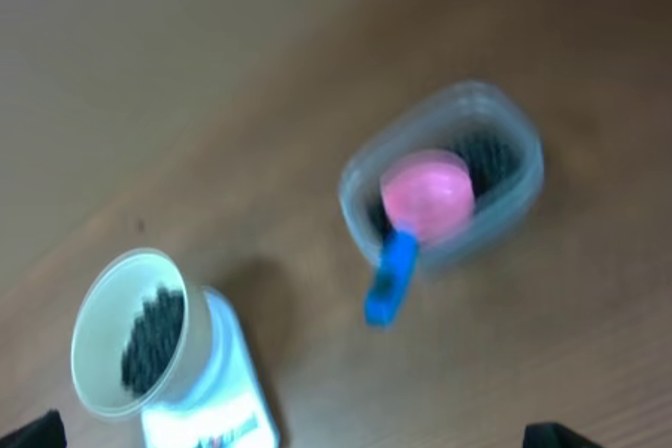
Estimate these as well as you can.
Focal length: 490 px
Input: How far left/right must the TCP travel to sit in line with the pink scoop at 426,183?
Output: I need to move sideways to line up with the pink scoop at 426,183, and the move is 109 millimetres to the right.
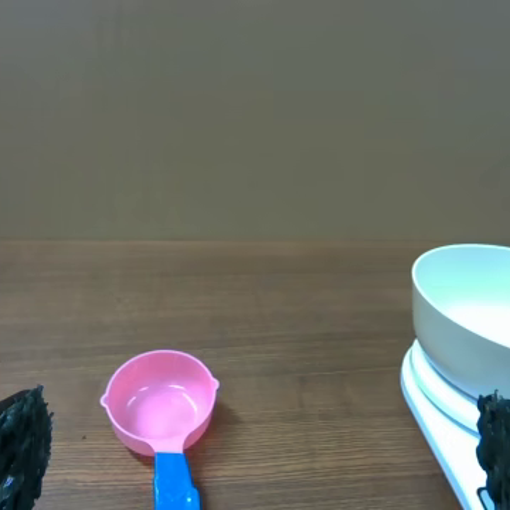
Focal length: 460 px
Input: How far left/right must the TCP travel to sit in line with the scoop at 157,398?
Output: I need to move sideways to line up with the scoop at 157,398, and the move is 87 millimetres to the left.
